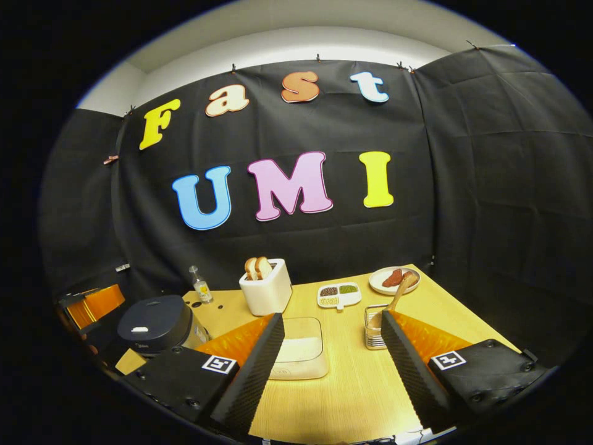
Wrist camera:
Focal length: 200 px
<question>camera to pixel (456, 312) distance pls
[A] 0.229 m [B] 0.381 m</question>
<answer>[B]</answer>
<question>Work out how far pixel (241, 270) is from the camera's viewpoint.
[A] 1.533 m [B] 0.925 m</question>
<answer>[B]</answer>
<question>If I drew a straight line from pixel (443, 277) to pixel (254, 191), how long would it be?
[A] 0.348 m [B] 1.158 m [C] 0.635 m [D] 0.191 m</question>
<answer>[B]</answer>
<question>Need depth of pixel (487, 186) from the camera.
[A] 1.215 m [B] 0.586 m [C] 2.518 m [D] 5.218 m</question>
<answer>[B]</answer>
<question>the depth at pixel (286, 166)?
[A] 1.229 m [B] 0.859 m</question>
<answer>[B]</answer>
<question>Find the real distance, not the image one, between pixel (272, 170) and pixel (456, 312).
[A] 1.880 m [B] 0.927 m [C] 3.815 m</question>
<answer>[B]</answer>
